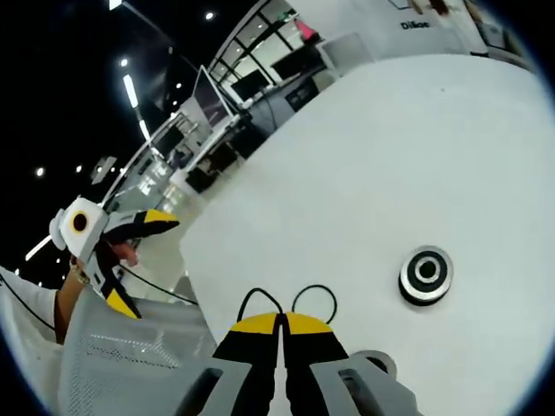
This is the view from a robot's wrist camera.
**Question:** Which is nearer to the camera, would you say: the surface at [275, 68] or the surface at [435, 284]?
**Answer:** The surface at [435, 284].

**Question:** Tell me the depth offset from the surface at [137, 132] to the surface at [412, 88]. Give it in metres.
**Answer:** -3.160 metres.

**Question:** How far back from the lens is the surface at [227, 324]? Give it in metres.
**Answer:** 0.193 metres.

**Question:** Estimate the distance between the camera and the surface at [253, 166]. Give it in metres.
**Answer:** 0.490 metres.

